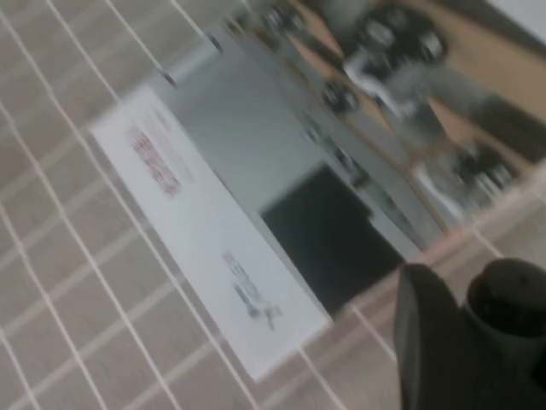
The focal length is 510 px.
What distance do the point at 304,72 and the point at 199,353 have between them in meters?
0.182

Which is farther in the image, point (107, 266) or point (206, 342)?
point (107, 266)

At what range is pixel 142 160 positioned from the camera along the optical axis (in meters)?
0.330

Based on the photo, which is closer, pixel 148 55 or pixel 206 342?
pixel 206 342

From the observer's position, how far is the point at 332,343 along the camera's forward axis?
29.0cm

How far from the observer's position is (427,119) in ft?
0.938

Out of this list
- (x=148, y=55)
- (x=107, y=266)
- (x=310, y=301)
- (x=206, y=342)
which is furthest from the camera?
(x=148, y=55)

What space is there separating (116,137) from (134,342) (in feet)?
0.438

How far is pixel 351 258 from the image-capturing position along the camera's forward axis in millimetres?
276

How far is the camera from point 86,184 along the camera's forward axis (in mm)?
364

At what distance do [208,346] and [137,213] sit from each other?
10.2 cm

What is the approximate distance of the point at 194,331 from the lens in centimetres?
31.4

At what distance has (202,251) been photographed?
30.1 centimetres

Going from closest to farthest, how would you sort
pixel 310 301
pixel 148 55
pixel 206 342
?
pixel 310 301 < pixel 206 342 < pixel 148 55

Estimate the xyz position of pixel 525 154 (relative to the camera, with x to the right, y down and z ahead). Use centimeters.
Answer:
(13.7, -3.0, 27.5)

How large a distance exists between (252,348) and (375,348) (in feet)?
0.222

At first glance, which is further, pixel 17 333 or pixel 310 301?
pixel 17 333

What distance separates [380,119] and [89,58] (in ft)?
0.760

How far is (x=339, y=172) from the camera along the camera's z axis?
0.290 metres

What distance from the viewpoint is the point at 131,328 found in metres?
0.326

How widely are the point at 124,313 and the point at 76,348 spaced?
0.126 feet

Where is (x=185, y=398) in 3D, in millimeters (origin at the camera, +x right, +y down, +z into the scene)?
(-48, 111, 306)

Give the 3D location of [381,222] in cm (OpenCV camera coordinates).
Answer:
(6.2, 0.6, 27.7)
